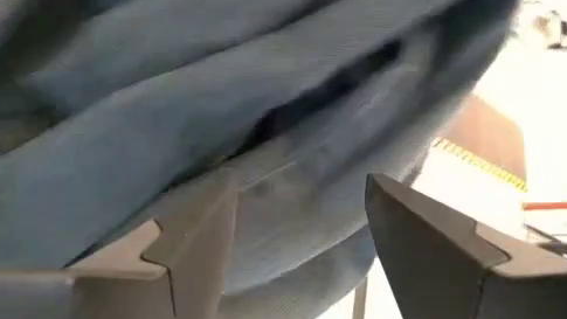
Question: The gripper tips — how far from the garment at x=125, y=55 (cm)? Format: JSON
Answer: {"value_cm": 8.3}

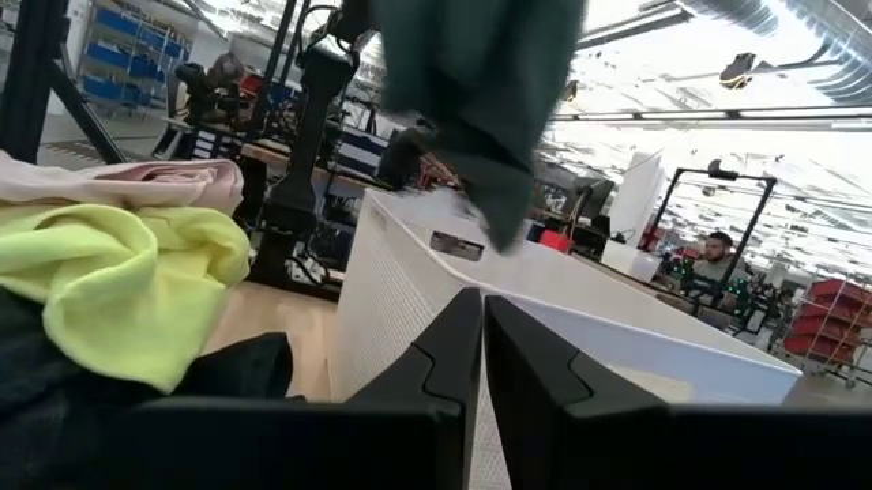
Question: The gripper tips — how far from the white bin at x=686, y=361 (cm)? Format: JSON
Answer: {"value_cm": 22.0}

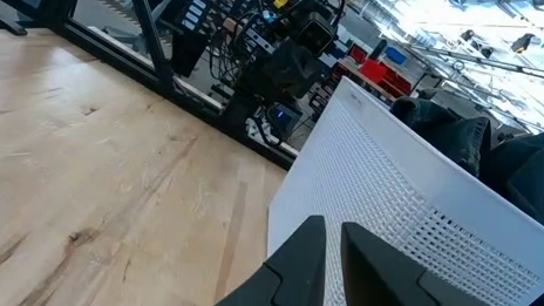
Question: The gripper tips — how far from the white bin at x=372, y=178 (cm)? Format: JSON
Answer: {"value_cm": 16.5}

